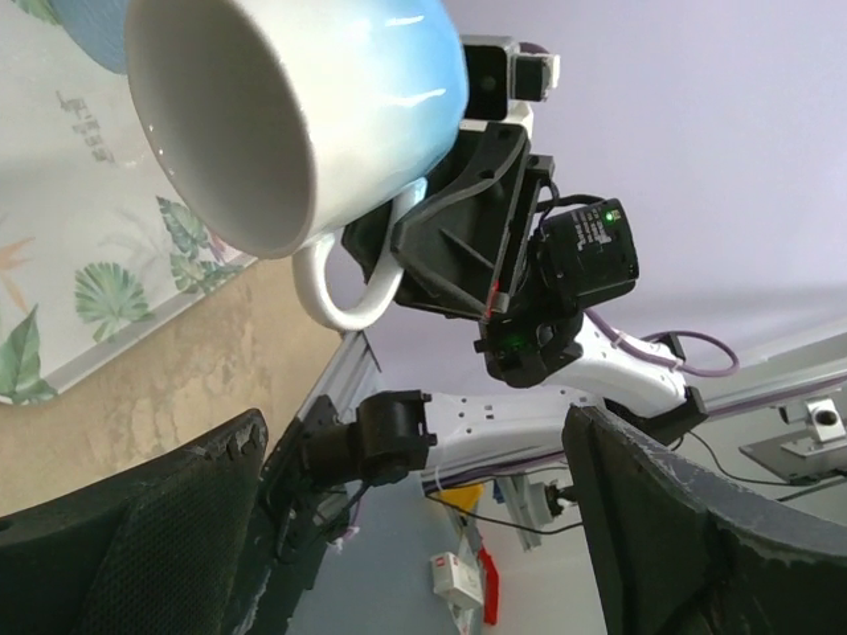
What's the distance from my viewpoint to the mug located at (x=302, y=95) (inches)?
5.9 inches

What's the distance from the claw tips to the handle located at (x=380, y=290) (inches)?
3.5 inches

Please find the distance between the leaf-print tray located at (x=53, y=254) and the gripper's fingertips. Report lengths in inches.
14.8 inches

